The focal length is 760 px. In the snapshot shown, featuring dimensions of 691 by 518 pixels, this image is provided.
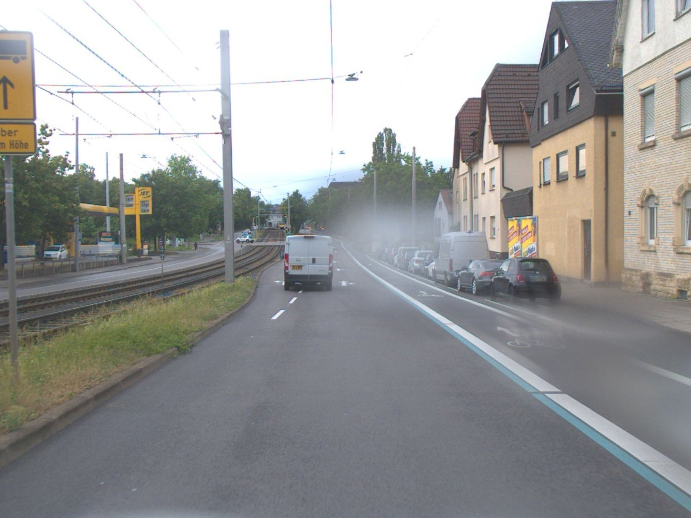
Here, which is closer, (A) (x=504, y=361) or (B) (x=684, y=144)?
(A) (x=504, y=361)

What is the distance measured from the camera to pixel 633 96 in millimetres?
27078

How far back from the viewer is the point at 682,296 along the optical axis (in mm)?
23410

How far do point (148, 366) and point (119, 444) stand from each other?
3.58m

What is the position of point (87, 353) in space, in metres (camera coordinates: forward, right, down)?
(9.72, -3.30, 1.15)

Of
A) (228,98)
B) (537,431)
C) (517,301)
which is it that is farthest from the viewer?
(228,98)

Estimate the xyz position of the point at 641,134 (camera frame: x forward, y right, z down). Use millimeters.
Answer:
(26345, 10189, -4073)

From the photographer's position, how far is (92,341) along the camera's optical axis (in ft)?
33.0

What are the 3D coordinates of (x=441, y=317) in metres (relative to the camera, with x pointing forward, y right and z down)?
(18.98, 2.39, 1.38)

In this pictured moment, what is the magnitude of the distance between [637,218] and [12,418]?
2443 cm

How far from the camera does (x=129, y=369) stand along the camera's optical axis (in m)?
9.34

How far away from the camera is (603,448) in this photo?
622 centimetres

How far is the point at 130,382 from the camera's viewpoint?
8836mm

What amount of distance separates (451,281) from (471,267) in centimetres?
675

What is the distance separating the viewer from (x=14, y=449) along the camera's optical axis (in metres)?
5.62

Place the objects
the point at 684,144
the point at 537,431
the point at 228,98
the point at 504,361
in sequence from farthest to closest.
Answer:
1. the point at 228,98
2. the point at 684,144
3. the point at 504,361
4. the point at 537,431

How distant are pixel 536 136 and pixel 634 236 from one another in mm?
15559

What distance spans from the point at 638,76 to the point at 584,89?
5.76 meters

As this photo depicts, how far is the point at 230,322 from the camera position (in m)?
17.1

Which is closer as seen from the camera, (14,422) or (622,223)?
(14,422)

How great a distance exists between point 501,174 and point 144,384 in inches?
1728

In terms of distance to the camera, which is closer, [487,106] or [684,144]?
[684,144]

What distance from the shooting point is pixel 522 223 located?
4534 centimetres
